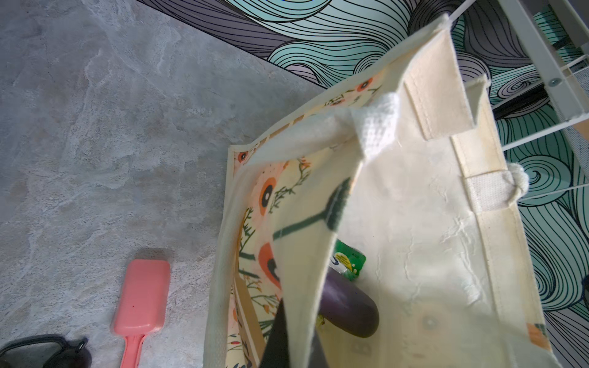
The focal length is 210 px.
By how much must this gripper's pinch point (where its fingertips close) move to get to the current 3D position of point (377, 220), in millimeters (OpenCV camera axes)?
(120, -11, 187)

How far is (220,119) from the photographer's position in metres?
0.394

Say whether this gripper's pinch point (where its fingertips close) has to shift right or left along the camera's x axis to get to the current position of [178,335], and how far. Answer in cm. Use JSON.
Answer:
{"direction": "left", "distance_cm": 14.4}

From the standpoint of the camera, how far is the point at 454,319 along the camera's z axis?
236mm

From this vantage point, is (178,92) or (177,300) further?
(178,92)

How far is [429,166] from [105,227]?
0.399 meters

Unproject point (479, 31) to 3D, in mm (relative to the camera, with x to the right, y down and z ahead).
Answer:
(442, -345, 481)

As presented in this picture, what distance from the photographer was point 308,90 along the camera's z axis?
540 mm

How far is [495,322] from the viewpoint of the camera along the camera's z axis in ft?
0.700

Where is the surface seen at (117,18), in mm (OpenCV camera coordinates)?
(-301, -281, 361)

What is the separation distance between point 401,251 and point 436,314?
0.073 meters

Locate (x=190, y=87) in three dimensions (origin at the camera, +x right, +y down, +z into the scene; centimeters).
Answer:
(-18.6, -17.8, 38.6)

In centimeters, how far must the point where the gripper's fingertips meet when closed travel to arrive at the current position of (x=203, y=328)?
25.4

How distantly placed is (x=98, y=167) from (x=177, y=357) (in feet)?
0.849

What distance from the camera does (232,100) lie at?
0.421 m

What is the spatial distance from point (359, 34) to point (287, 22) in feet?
0.561

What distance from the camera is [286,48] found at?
0.510m

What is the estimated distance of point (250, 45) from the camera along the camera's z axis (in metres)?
0.495

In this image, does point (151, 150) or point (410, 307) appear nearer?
point (410, 307)

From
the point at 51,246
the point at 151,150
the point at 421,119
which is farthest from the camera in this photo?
the point at 151,150

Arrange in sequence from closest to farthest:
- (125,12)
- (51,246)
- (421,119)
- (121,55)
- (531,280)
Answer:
(421,119) < (531,280) < (51,246) < (121,55) < (125,12)

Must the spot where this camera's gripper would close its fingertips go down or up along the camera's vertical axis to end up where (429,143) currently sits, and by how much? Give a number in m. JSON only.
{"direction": "up", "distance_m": 0.093}

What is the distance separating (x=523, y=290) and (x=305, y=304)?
0.279 meters

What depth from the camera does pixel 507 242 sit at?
0.214 m

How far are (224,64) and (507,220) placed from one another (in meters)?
0.510

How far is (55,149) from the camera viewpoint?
10.57 inches
